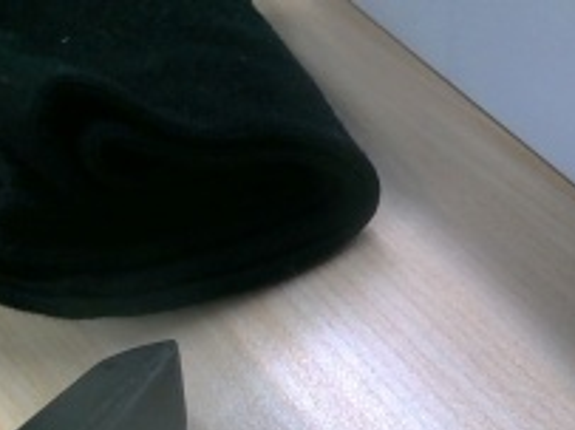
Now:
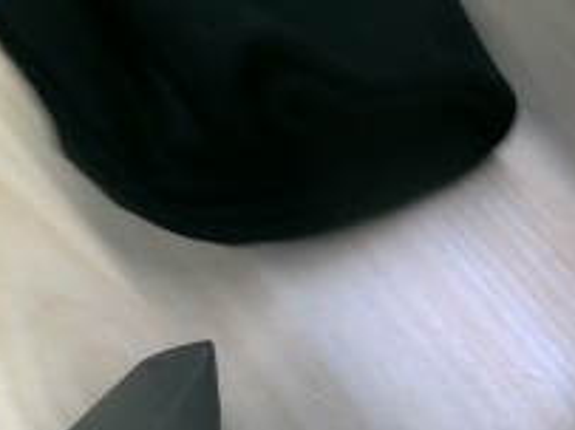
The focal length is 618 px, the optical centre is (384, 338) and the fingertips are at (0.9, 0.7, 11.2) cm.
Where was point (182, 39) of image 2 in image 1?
out of view
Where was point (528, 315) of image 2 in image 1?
[405, 390]
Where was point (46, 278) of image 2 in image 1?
out of view
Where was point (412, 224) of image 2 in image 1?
[279, 302]
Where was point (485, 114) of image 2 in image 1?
[344, 181]
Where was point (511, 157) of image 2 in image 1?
[386, 235]
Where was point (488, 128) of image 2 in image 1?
[355, 201]
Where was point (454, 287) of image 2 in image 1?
[324, 363]
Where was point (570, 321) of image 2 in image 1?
[452, 394]
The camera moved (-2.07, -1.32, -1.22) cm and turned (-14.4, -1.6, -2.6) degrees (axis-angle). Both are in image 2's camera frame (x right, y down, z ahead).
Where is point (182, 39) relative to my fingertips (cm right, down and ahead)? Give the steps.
In image 1: out of view, so can't triangulate
Depth by eye ~ 9.0 cm
Right of the camera = (x - centre x) * depth / focal length = (182 - 384) * 9.0 / 618 = -2.9 cm
Down from the camera = (y - centre y) * depth / focal length = (39 - 338) * 9.0 / 618 = -4.4 cm
From the fingertips = (right, down, depth) - fingertips = (-2.9, -4.4, 9.0) - (0.9, 0.7, 11.2) = (-3.8, -5.1, -2.2) cm
Between the fingers? no
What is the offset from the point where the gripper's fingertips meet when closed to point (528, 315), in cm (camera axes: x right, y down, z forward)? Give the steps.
In image 1: (405, 390)
Lens distortion: small
With the camera's turn undone = (405, 390) rotated by (14.4, 1.6, 2.6) degrees = (424, 235)
Shift in x = 424 - 528 = -104 px
Pixels from centre = 424 - 384 = 40 px
Depth = (focal length * move right - pixels from centre * move ahead) / shift = (618 * (-2.07) - 40 * (-1.22)) / (-104) = (-1279.26 - (-48.8)) / (-104) = -1230.46 / (-104) = 11.8 cm
Right of the camera = (x - centre x) * depth / focal length = (528 - 384) * 11.8 / 618 = 2.7 cm
Down from the camera = (y - centre y) * depth / focal length = (315 - 338) * 11.8 / 618 = -0.4 cm
From the fingertips = (right, down, depth) - fingertips = (2.7, -0.4, 11.8) - (0.9, 0.7, 11.2) = (1.8, -1.1, 0.6) cm
Between the fingers? maybe
